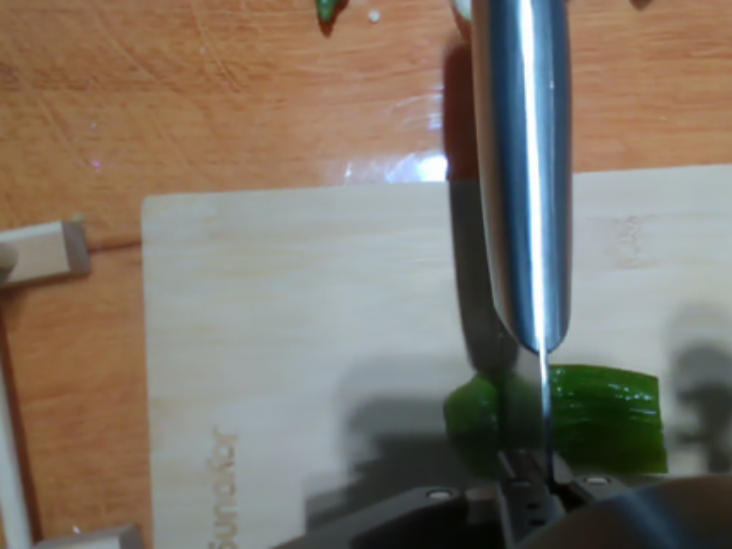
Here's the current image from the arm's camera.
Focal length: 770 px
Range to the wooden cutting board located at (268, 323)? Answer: 0.282 m or so.
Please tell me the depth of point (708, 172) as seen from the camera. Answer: Depth: 0.277 m.
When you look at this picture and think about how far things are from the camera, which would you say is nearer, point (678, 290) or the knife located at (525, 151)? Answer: I'd say the knife located at (525, 151).
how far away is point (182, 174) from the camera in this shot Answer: Roughly 0.303 m.
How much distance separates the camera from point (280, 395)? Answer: The camera is 0.281 m from point (280, 395).
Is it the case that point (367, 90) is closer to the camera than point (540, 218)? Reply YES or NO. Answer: NO
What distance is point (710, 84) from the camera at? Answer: 0.292 m from the camera.
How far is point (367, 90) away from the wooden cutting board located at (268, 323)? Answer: Roughly 0.097 m.
